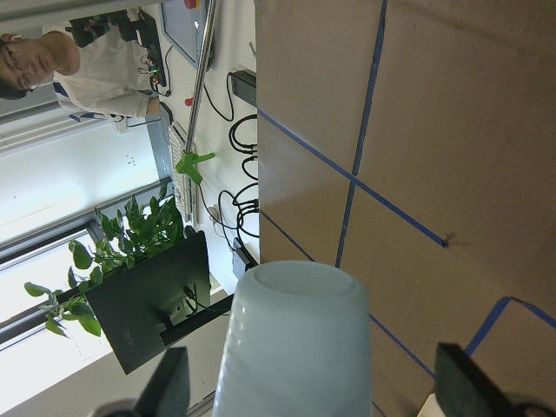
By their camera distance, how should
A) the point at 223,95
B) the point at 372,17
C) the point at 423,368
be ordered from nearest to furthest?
the point at 372,17 → the point at 423,368 → the point at 223,95

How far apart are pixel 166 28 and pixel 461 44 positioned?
81.2 centimetres

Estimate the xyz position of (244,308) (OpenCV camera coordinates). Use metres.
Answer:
(-0.014, 0.041, 0.166)

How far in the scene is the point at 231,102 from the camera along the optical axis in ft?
3.04

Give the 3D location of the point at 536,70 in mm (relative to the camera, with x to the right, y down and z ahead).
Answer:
(211, -113, 331)

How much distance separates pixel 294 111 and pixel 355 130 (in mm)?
130

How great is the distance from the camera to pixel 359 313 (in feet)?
0.53

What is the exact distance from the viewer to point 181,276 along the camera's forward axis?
3.603 ft

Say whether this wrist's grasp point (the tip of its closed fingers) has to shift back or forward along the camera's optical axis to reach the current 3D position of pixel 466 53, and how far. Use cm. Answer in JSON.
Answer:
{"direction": "forward", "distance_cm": 21.2}

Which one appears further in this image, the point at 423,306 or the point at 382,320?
the point at 382,320

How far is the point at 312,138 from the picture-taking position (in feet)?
2.02

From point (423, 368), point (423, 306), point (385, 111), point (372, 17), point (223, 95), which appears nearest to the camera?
point (372, 17)

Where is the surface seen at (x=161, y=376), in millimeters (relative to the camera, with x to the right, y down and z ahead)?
(-36, 51, 123)

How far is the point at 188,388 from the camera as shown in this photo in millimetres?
146

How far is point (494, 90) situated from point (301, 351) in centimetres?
32.5

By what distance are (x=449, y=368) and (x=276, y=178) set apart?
64.0 centimetres

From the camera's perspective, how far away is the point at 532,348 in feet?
1.47

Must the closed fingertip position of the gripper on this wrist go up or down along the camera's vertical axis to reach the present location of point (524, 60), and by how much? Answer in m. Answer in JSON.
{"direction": "up", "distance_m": 0.181}

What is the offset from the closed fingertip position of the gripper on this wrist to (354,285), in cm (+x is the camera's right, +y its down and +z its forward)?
(2.0, -2.6, 0.8)

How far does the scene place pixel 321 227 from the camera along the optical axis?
701 millimetres

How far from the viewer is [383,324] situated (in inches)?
26.41

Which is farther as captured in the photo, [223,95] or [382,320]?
[223,95]

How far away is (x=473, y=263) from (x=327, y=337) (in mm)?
375

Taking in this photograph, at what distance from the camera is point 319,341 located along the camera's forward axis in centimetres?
15.4

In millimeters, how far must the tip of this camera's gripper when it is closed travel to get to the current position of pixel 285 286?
28

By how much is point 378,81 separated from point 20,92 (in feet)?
4.13

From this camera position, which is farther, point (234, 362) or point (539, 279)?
point (539, 279)
